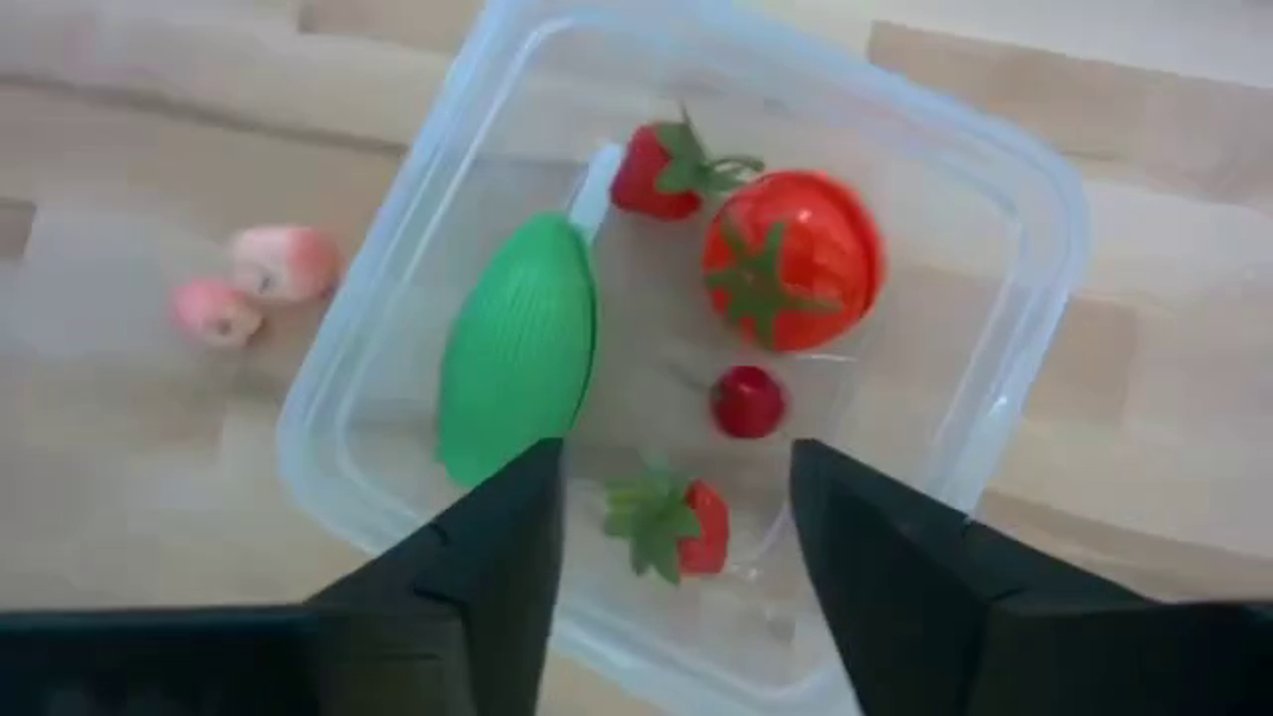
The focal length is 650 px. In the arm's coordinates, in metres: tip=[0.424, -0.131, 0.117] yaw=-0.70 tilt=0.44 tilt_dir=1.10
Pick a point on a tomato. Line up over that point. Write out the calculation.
Tomato: at (792, 257)
Spot straight below the gripper: (702, 434)
Offset right in the image ≈ 0.026 m
Offset up in the image ≈ 0.053 m
Image right, in the arm's axes = (cos(yaw), sin(yaw)) = (cos(-0.70), sin(-0.70)) = (0.765, -0.644)
Image up, in the arm's axes = (-sin(yaw), cos(yaw)) = (0.644, 0.765)
Move = offset right × image right + offset up × image up = 0.026 × (0.765, -0.644) + 0.053 × (0.644, 0.765) = (0.054, 0.024) m
Target = tip + move = (0.424, -0.131) + (0.054, 0.024) = (0.478, -0.107) m
Distance to move = √(0.054² + 0.024²) = 0.059 m
Lined up already (within 0.02 m)? 0.059 ≥ 0.02, so no
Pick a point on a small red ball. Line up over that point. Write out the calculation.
Small red ball: at (748, 400)
Spot straight below the gripper: (702, 434)
Offset right in the image ≈ 0.015 m
Offset up in the image ≈ 0.011 m
Image right, in the arm's axes = (cos(yaw), sin(yaw)) = (cos(-0.70), sin(-0.70)) = (0.765, -0.644)
Image up, in the arm's axes = (-sin(yaw), cos(yaw)) = (0.644, 0.765)
Move = offset right × image right + offset up × image up = 0.015 × (0.765, -0.644) + 0.011 × (0.644, 0.765) = (0.019, -0.001) m
Target = tip + move = (0.424, -0.131) + (0.019, -0.001) = (0.443, -0.132) m
Distance to move = √(0.019² + (-0.001)²) = 0.019 m
Lined up already (within 0.02 m)? 0.019 < 0.02, so yes
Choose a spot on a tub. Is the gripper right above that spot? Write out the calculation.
Tub: at (1035, 201)
Spot straight below the gripper: (702, 434)
Offset right in the image ≈ 0.119 m
Offset up in the image ≈ 0.083 m
Image right, in the arm's axes = (cos(yaw), sin(yaw)) = (cos(-0.70), sin(-0.70)) = (0.765, -0.644)
Image up, in the arm's axes = (-sin(yaw), cos(yaw)) = (0.644, 0.765)
Move = offset right × image right + offset up × image up = 0.119 × (0.765, -0.644) + 0.083 × (0.644, 0.765) = (0.144, -0.013) m
Target = tip + move = (0.424, -0.131) + (0.144, -0.013) = (0.568, -0.144) m
Distance to move = √(0.144² + (-0.013)²) = 0.145 m
Lined up (within 0.02 m)? 0.145 ≥ 0.02, so no
